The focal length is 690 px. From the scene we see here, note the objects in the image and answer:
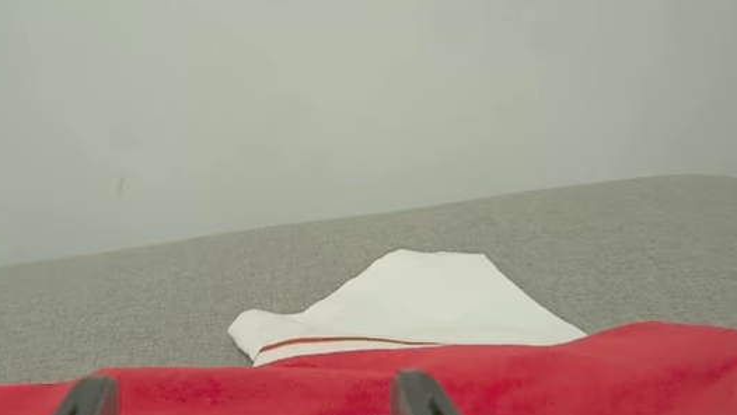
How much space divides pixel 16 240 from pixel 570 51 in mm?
520

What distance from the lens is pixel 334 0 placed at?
0.61 m

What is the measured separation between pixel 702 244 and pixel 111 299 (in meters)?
0.33

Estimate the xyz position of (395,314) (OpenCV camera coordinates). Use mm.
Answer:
(13, 50, 329)

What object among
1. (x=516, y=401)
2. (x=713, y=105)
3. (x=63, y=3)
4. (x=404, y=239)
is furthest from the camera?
(x=713, y=105)

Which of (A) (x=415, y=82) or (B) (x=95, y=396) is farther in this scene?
(A) (x=415, y=82)

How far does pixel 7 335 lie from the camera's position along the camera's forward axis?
34.5cm

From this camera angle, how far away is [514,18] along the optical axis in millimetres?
635

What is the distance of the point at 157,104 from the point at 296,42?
0.419 ft

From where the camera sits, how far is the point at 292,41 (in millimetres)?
614

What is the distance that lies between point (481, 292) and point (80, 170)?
0.42 meters

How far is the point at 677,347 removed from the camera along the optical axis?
0.813 ft

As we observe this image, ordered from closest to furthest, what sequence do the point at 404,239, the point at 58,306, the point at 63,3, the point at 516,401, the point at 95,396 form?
the point at 95,396 → the point at 516,401 → the point at 58,306 → the point at 404,239 → the point at 63,3

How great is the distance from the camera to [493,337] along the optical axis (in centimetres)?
30.8

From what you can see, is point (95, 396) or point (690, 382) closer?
point (95, 396)

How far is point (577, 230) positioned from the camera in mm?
436

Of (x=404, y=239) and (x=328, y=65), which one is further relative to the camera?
(x=328, y=65)

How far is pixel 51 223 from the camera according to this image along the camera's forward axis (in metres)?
0.63

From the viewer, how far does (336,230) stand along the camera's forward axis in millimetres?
460

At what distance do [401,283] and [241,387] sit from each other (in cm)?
13.9

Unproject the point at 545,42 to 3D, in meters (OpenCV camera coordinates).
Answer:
(0.144, -0.131, 0.643)

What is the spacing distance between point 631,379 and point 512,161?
1.474 ft

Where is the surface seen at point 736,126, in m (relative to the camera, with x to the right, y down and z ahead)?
(0.324, -0.066, 0.686)
